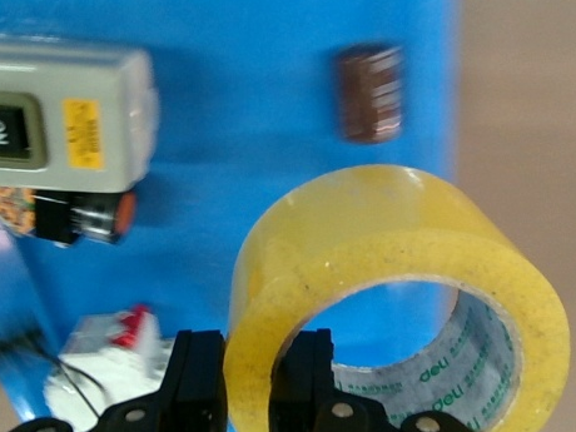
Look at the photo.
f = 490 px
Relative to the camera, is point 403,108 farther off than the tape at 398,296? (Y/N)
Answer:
N
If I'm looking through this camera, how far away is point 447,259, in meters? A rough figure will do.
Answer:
approx. 0.11 meters
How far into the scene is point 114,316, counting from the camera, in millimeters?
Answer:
approx. 307 millimeters
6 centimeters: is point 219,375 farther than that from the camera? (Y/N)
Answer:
Y
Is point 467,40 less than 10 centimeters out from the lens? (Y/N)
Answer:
N
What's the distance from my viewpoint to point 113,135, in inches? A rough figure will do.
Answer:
approx. 8 inches
